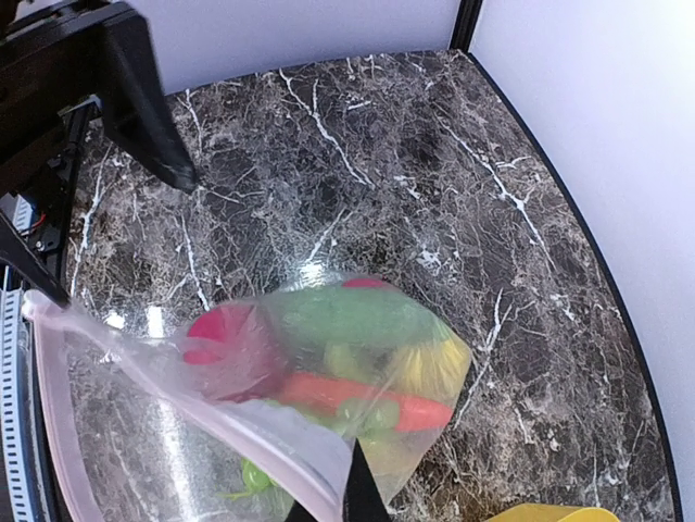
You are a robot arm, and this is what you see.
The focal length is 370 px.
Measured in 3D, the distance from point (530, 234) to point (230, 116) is 45.8cm.
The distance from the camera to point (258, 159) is 48.2cm.
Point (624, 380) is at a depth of 35.8cm.
